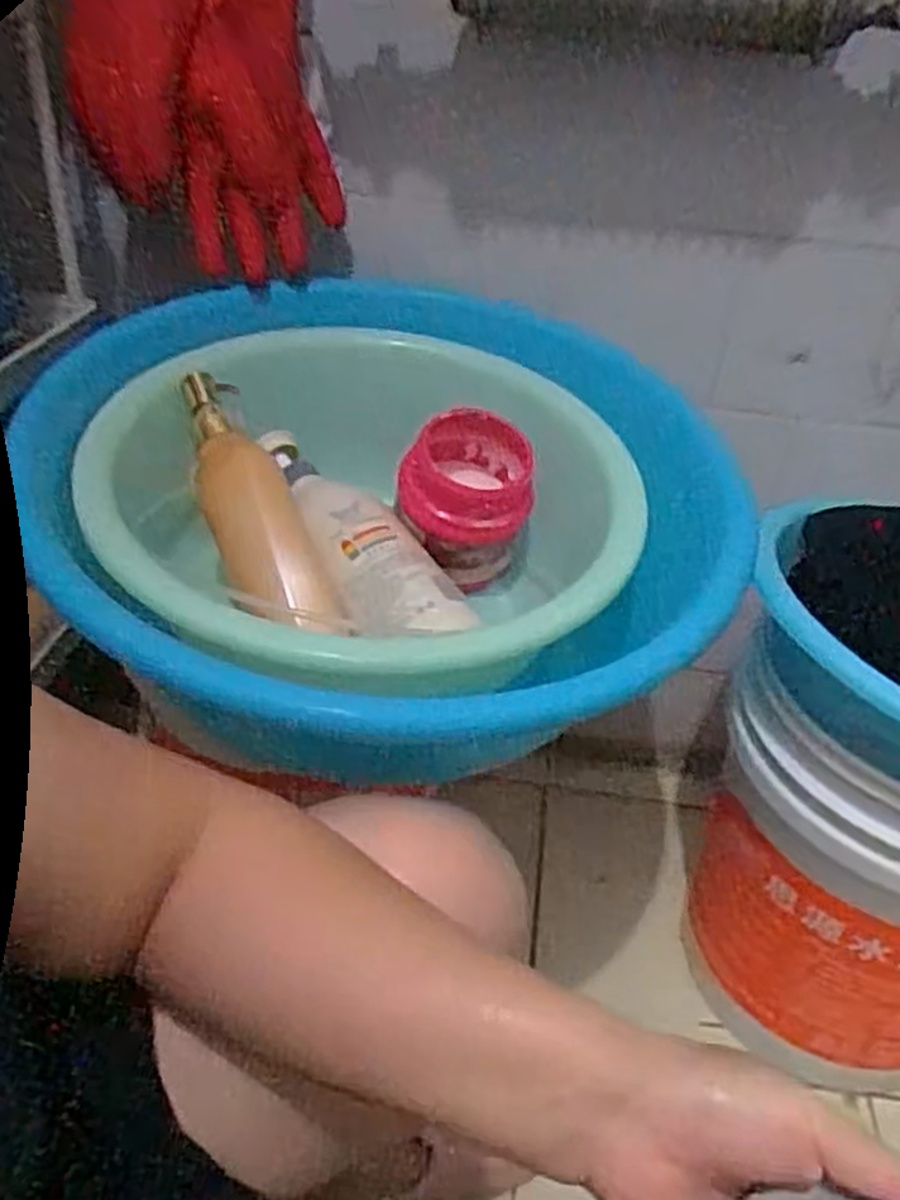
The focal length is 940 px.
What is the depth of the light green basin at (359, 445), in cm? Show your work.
Edge pixels: (72, 509), (646, 509)
Actual size: about 39.7 cm
Apparent size = 646 - 72 = 574 px
Depth = focal length * actual size / apparent size = 940 * 39.7 / 574 = 65.0 cm
